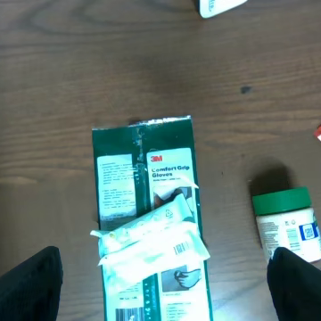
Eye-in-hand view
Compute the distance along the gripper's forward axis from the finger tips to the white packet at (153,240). 20.1 centimetres
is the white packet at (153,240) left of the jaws yep
